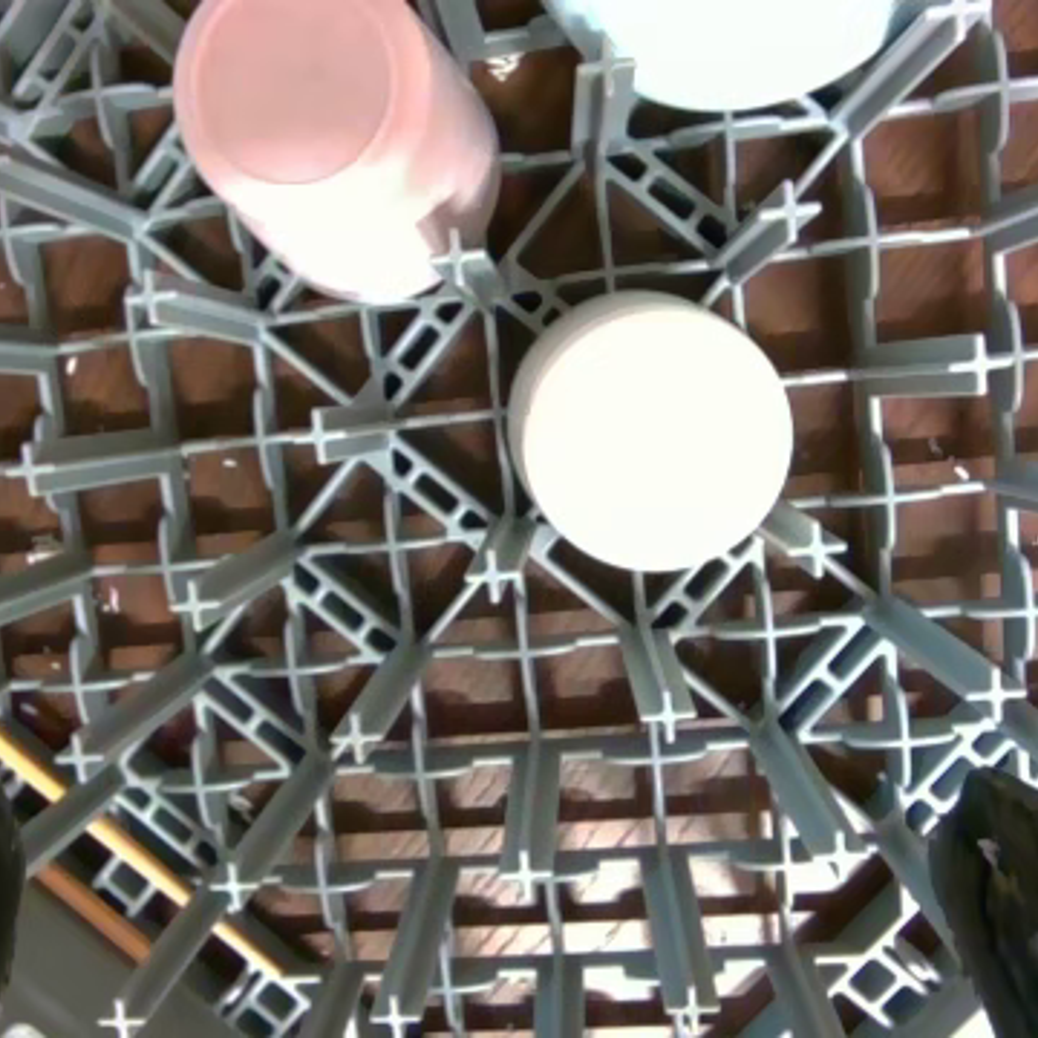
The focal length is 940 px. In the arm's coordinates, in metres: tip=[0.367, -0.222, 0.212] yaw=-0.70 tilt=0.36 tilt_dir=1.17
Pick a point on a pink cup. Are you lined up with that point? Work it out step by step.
Pink cup: at (341, 139)
Going straight down, the gripper lands at: (540, 570)
Gap right in the picture ≈ -0.038 m
Gap up in the picture ≈ 0.104 m
Picture right, in the arm's axes = (cos(yaw), sin(yaw)) = (cos(-0.70), sin(-0.70)) = (0.765, -0.644)
Picture up, in the arm's axes = (-sin(yaw), cos(yaw)) = (0.644, 0.765)
Move = gap right × picture right + gap up × picture up = -0.038 × (0.765, -0.644) + 0.104 × (0.644, 0.765) = (0.038, 0.104) m
Target = tip + move = (0.367, -0.222) + (0.038, 0.104) = (0.405, -0.118) m
Distance to move = √(0.038² + 0.104²) = 0.111 m
Lined up (within 0.02 m)? 0.111 ≥ 0.02, so no
